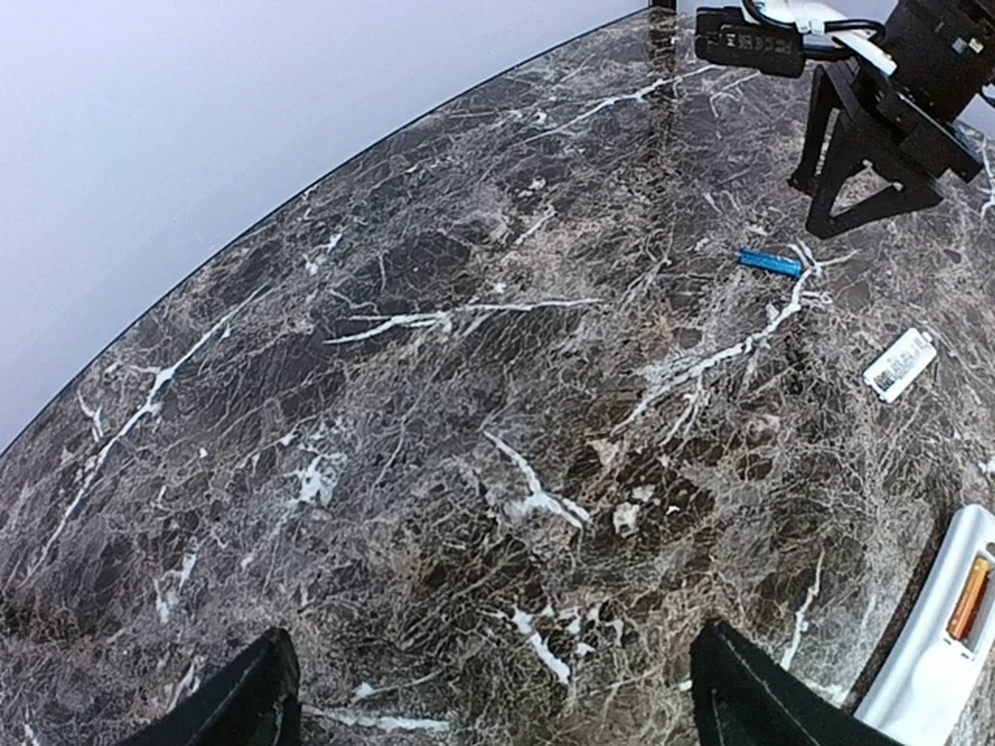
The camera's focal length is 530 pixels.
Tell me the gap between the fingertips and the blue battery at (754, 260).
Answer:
About 30.3 cm
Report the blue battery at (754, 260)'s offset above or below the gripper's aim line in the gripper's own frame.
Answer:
3.0 cm up
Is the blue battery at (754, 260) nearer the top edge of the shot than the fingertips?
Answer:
Yes
